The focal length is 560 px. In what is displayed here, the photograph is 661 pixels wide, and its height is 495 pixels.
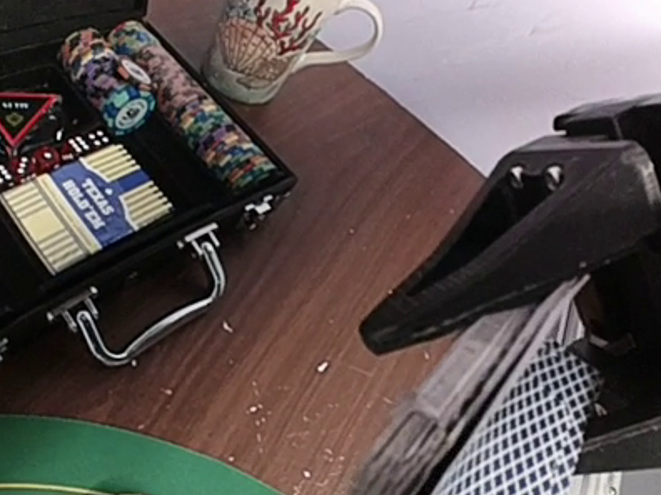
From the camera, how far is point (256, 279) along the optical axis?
38.2cm

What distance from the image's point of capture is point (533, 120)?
0.626m

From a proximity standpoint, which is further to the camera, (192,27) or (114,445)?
(192,27)

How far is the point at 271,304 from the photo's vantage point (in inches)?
14.76

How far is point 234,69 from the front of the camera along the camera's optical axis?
46.3 centimetres

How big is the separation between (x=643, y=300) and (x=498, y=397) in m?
0.074

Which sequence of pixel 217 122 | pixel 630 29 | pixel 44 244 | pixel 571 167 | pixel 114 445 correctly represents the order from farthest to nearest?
pixel 630 29
pixel 217 122
pixel 44 244
pixel 114 445
pixel 571 167

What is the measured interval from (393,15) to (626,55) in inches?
10.91

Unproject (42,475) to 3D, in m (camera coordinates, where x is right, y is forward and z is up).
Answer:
(-0.144, 0.236, -0.107)

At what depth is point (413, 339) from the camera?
13.0 cm

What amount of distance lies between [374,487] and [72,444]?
222mm

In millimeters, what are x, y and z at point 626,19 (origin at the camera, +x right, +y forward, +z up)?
(313, 519, 258)

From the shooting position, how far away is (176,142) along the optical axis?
39.8cm

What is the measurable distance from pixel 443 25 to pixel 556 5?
5.34 inches

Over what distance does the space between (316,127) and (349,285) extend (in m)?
0.178

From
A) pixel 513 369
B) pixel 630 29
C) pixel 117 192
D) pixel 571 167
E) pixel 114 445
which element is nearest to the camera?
pixel 513 369

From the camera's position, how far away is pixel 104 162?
33.8cm

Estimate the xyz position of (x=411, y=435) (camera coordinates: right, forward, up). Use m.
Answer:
(0.014, 0.090, -0.032)

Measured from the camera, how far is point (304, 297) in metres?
0.393

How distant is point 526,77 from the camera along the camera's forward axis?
0.605 meters

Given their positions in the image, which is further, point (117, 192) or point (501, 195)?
point (117, 192)

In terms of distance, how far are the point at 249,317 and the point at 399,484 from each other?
0.280m

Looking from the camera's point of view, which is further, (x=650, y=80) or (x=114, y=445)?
(x=650, y=80)
